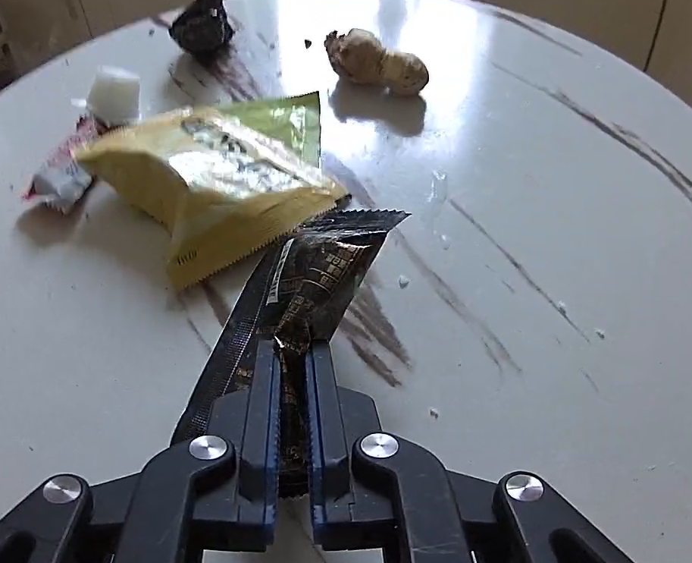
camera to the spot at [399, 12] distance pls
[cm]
30.5 cm
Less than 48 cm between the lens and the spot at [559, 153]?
Yes
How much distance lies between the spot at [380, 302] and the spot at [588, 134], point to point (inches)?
6.2 in
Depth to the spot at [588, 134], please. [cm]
22.0 cm
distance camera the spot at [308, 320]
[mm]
121 mm
